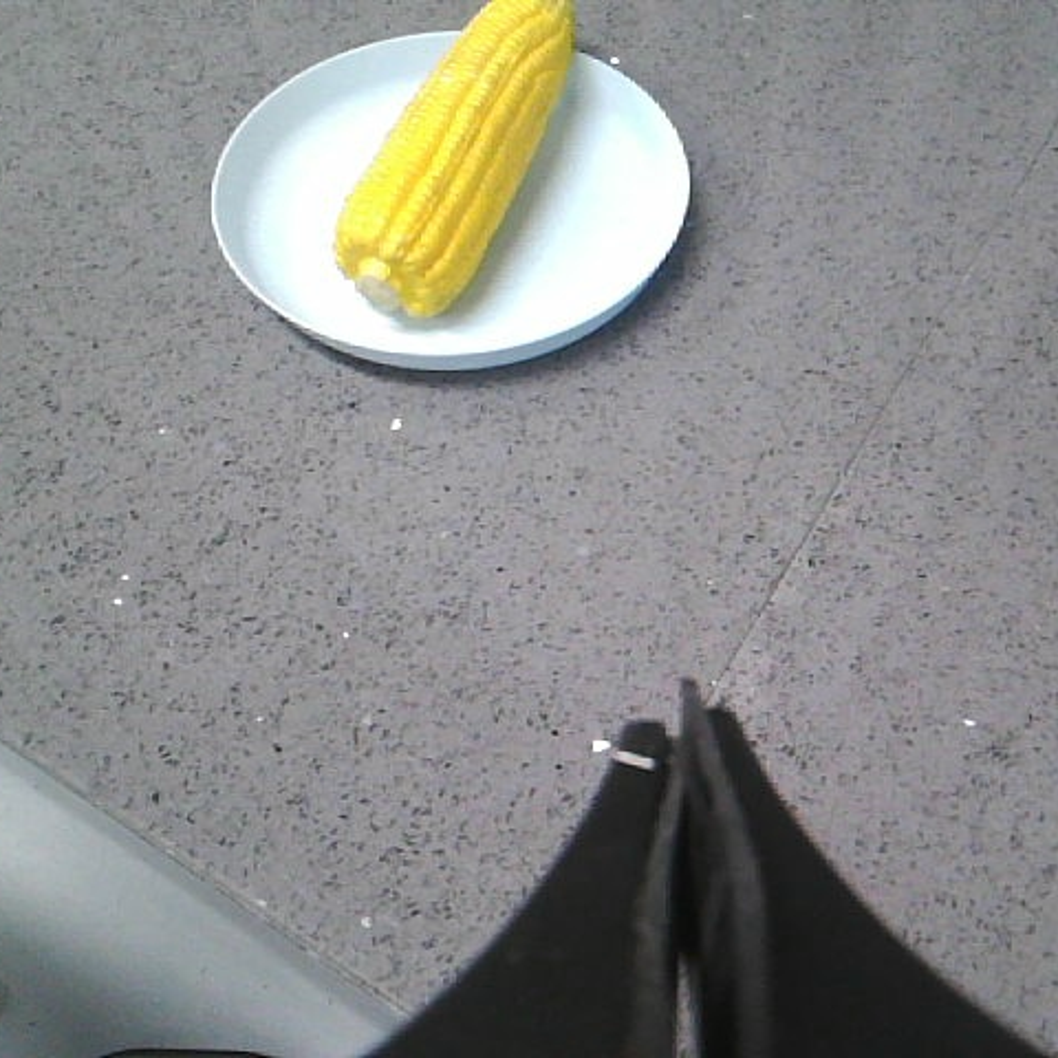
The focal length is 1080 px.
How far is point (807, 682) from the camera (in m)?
0.34
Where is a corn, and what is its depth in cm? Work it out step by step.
Position in the image: (419, 219)
Opposite edges: (403, 117), (523, 177)
Span in the image = sqrt((523 - 403)**2 + (177 - 117)**2) = 134 px
Real span ~ 4.8 cm
Depth = focal length * real span / span in the image = 1080 * 4.8 / 134 = 38.7 cm
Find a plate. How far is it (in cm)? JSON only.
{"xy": [591, 225], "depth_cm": 44.0}
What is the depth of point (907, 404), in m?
0.40
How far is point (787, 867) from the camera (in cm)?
8.3
